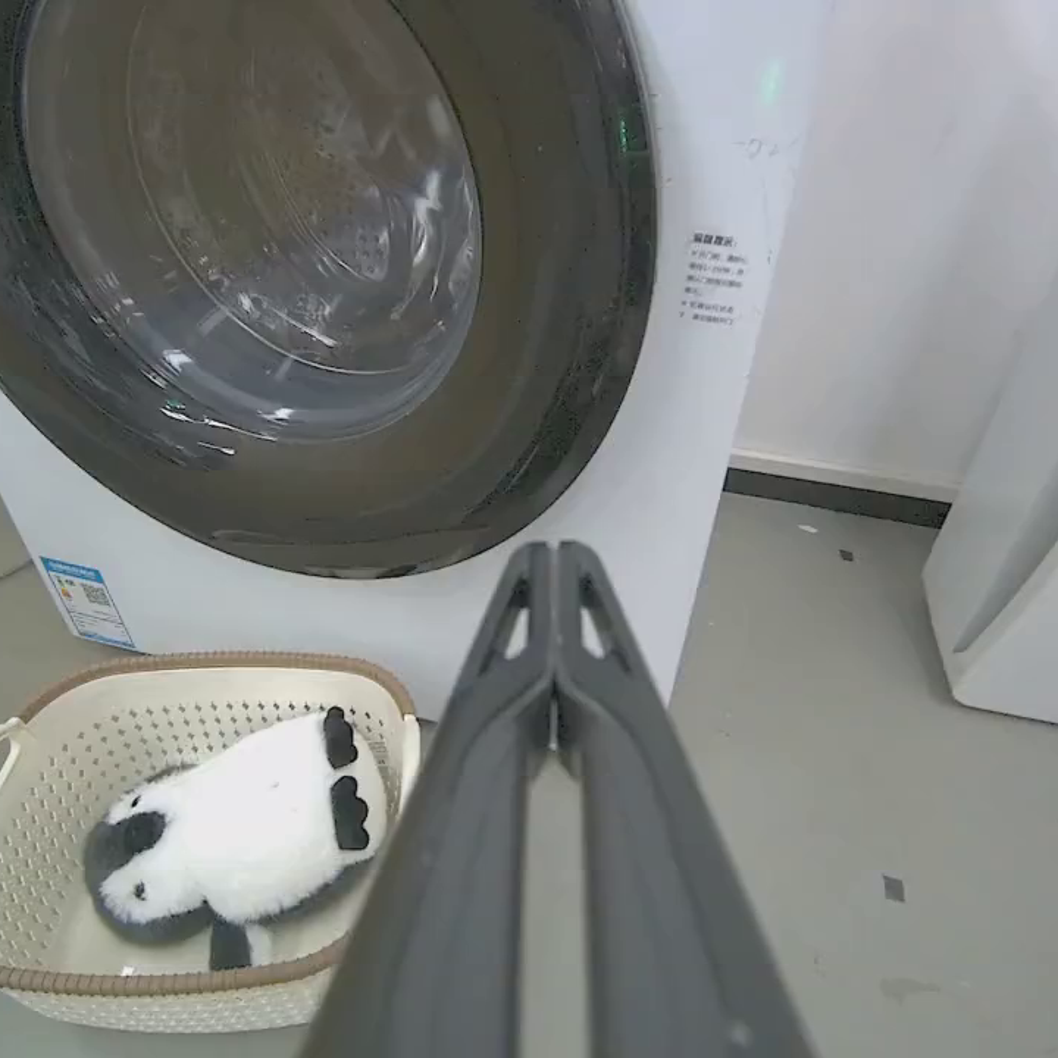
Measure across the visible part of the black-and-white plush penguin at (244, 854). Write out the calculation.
Physical size ≈ 12.2 cm
Endpoints: (204, 761), (271, 917)
Apparent size = √((271 − 204)² + (917 − 761)²) = 170 px
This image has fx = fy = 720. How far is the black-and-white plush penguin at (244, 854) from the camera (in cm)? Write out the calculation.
Distance = focal length × physical size / apparent size = 720 × 12.2 / 170 = 51.7 cm
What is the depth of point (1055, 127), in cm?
71.7
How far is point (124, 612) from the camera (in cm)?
69.2
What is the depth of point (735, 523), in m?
0.996
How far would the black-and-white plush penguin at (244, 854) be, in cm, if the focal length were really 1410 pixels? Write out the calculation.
Distance = focal length × physical size / apparent size = 1410 × 12.2 / 170 = 101.2 cm
